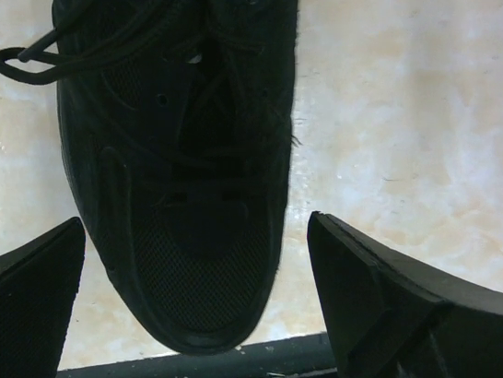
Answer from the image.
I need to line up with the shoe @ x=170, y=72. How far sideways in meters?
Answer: 0.009 m to the left
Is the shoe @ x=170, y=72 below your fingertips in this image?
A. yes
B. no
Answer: B. no
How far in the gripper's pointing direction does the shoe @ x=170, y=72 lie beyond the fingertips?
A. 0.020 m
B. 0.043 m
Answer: A. 0.020 m
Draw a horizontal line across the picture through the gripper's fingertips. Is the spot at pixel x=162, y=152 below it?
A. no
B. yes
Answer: A. no
